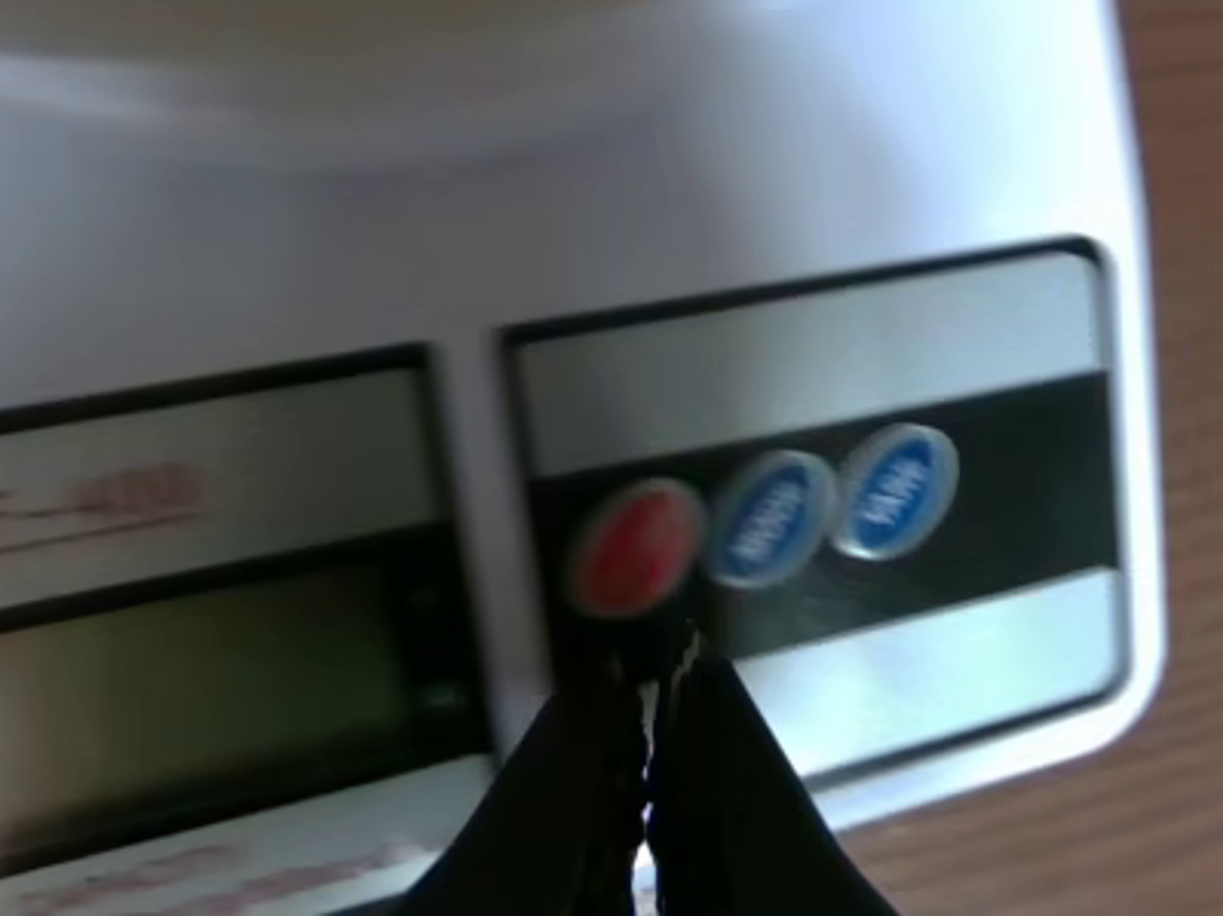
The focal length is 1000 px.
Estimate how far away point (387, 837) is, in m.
0.098
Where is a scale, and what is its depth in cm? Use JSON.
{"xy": [243, 415], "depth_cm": 8.9}
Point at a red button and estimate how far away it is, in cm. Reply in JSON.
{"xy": [639, 537], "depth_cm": 10.0}
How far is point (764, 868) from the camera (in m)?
0.059
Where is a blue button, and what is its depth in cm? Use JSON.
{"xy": [899, 473], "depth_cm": 10.6}
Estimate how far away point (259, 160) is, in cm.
9.0
